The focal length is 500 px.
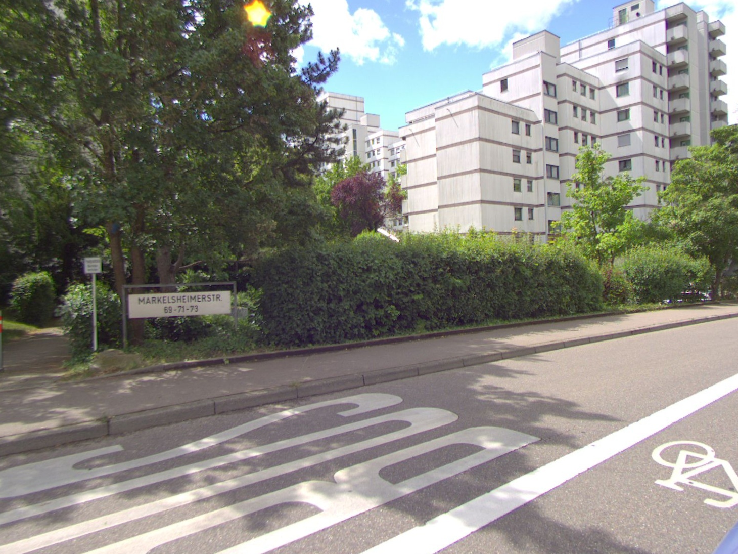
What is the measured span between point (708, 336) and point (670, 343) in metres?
1.75

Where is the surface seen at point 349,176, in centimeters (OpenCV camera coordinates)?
(-269, -1305, 6705)

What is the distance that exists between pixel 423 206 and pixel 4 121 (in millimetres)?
47701

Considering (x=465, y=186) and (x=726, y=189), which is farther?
(x=465, y=186)

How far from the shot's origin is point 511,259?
12488 mm

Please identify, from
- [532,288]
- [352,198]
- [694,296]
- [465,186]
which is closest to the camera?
[532,288]

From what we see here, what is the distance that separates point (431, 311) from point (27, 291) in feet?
59.7

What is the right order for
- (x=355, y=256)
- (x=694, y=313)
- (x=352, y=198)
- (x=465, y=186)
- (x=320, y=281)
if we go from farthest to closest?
1. (x=352, y=198)
2. (x=465, y=186)
3. (x=694, y=313)
4. (x=355, y=256)
5. (x=320, y=281)

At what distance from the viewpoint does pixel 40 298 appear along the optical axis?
20.6 m

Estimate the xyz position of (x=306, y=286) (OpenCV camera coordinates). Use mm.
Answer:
(-1039, 141, 8334)

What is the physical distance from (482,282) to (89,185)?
806 centimetres

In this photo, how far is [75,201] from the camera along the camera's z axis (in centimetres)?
640

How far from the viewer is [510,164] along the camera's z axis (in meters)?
48.2

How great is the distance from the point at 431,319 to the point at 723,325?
27.8 feet

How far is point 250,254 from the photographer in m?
11.3

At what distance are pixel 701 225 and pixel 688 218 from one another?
59cm

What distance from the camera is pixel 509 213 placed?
158 feet

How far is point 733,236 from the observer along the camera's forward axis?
2093cm

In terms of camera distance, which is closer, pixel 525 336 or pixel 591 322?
pixel 525 336

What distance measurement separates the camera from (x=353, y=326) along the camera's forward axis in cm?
917

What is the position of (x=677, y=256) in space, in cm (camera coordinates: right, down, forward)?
(1133, -73, 1858)

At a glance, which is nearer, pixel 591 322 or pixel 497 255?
pixel 497 255

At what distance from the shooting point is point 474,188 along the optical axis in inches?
1805
